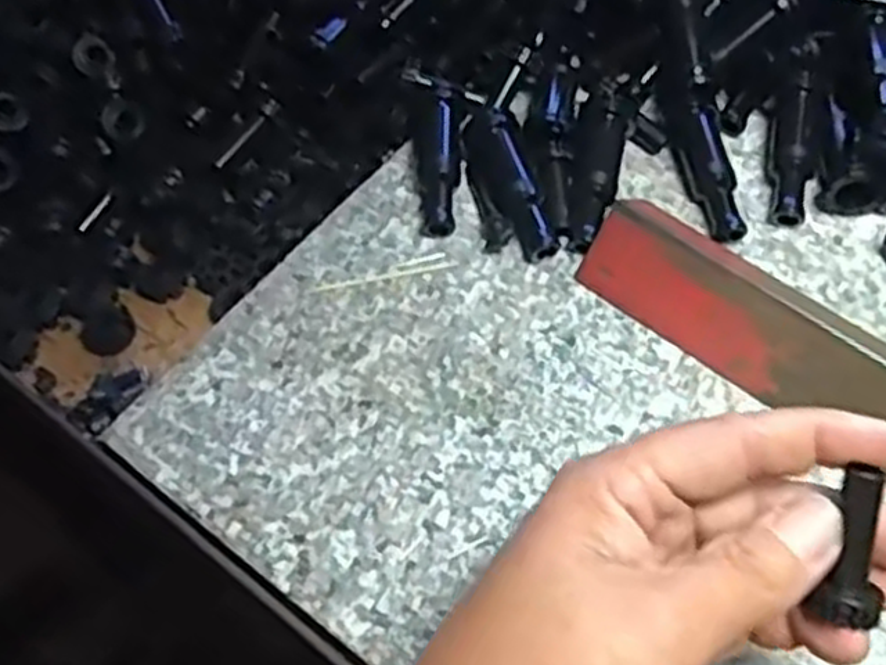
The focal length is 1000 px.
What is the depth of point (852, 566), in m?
0.24
